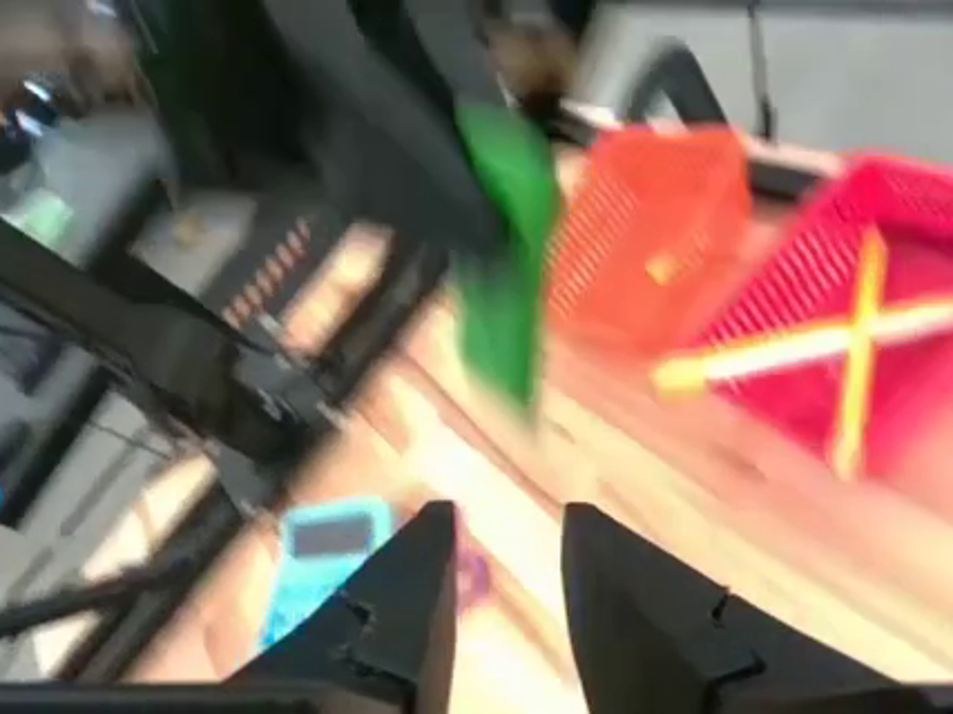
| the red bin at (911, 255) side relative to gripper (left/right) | right |
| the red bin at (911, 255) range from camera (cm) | 39.1 |
